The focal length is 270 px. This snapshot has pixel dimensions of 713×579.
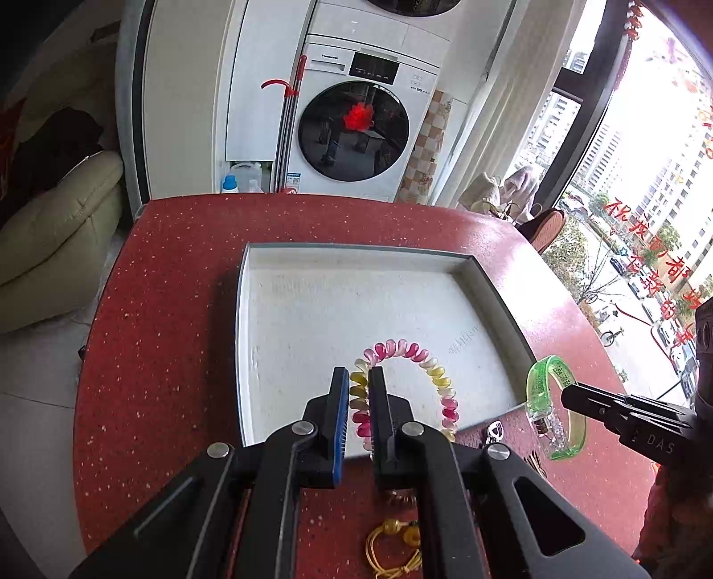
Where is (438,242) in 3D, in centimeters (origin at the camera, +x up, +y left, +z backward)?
(9.9, -12.5, -41.7)

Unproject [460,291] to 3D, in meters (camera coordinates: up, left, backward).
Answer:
(0.017, -0.133, -0.344)

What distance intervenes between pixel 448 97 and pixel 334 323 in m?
1.32

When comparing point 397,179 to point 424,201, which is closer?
point 397,179

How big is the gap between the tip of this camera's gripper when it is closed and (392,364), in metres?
0.12

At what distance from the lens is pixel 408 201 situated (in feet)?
4.67

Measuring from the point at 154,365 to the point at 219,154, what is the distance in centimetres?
100.5

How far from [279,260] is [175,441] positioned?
0.673 feet

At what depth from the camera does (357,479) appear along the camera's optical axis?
6.97 inches

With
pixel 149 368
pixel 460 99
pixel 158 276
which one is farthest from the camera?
pixel 460 99

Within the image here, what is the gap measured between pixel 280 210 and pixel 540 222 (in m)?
0.82

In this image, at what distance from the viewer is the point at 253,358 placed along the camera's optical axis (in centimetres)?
21.9

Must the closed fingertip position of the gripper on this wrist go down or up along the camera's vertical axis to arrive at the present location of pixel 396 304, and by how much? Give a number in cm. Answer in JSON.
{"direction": "up", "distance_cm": 3.4}

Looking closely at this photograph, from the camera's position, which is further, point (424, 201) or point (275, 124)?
point (424, 201)

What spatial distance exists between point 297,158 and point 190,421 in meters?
1.15

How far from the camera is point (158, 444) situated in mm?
149

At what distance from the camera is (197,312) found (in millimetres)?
236

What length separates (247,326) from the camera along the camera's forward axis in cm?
23.5

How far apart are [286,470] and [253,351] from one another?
17.9cm

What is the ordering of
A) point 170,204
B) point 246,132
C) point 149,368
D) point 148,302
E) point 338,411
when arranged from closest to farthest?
point 338,411
point 149,368
point 148,302
point 170,204
point 246,132

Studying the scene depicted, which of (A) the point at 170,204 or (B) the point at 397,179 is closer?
(A) the point at 170,204

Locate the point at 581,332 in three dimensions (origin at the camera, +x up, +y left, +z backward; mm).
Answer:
(-52, -404, -379)

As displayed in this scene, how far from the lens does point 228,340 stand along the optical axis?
8.93 inches

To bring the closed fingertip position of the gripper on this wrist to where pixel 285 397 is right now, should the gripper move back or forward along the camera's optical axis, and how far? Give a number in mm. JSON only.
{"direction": "forward", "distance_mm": 74}

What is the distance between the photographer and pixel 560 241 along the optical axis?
327.2cm

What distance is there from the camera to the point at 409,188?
1363 millimetres

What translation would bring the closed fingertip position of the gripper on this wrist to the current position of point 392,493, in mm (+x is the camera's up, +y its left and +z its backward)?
(-106, -25, -38)
